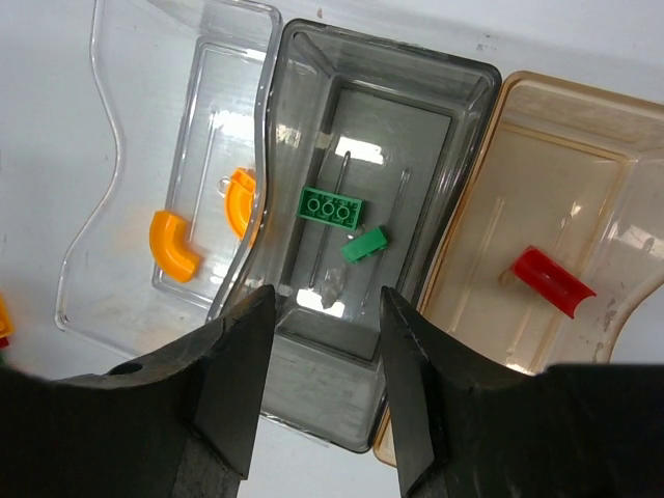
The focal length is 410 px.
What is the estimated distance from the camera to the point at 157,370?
2.96 inches

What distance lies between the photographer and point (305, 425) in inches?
6.97

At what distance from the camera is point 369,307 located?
226 millimetres

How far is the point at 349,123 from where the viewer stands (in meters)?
0.211

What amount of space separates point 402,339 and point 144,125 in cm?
21.0

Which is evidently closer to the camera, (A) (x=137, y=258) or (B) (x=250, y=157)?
(B) (x=250, y=157)

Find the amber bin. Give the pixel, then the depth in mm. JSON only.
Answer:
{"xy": [581, 176], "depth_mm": 193}

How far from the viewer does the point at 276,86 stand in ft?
0.501

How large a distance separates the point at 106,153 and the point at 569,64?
25.6 cm

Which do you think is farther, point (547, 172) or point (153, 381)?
point (547, 172)

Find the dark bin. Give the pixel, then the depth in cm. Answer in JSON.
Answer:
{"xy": [415, 125], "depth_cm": 20.5}

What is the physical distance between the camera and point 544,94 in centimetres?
14.2

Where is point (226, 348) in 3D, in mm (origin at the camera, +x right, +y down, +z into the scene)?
(-25, 23, 90)

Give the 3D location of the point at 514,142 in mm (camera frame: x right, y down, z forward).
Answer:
(84, -51, 197)

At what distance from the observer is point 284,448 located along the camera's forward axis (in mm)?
256

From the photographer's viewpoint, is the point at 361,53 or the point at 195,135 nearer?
the point at 361,53

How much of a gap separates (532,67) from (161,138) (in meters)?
0.201

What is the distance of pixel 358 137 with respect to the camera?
21.1 centimetres

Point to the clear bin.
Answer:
(135, 135)

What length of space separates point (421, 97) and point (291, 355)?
0.154 meters
